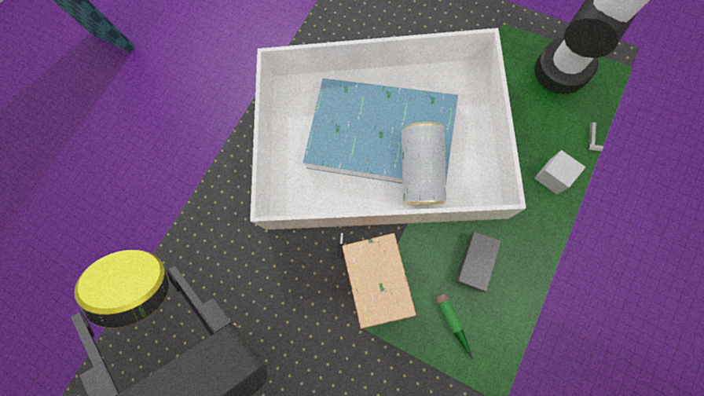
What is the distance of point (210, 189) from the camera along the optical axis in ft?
2.128

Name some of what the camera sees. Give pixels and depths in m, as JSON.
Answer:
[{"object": "box", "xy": [378, 280], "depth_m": 0.420}, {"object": "book", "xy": [372, 127], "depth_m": 0.613}, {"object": "marker", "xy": [452, 320], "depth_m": 0.538}]

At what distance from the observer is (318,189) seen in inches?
24.58

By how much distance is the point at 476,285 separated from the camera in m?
0.535

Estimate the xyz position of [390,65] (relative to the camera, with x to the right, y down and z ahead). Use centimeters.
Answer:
(7.0, -24.4, 66.9)

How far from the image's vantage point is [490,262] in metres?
0.542

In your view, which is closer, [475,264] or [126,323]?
[126,323]

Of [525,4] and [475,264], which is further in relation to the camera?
[525,4]

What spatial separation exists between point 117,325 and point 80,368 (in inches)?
12.55

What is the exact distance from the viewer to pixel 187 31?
1671 mm

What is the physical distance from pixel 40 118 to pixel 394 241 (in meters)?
1.915

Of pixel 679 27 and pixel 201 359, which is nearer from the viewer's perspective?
pixel 201 359

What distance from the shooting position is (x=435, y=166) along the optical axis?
1.761 feet

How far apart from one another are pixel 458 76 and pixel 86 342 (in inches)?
25.49

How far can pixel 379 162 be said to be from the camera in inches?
23.46

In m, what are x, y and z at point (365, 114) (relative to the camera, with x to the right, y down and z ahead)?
(0.023, -0.143, 0.620)

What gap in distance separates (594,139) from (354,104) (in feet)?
1.313

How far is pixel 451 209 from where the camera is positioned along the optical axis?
1.716 feet
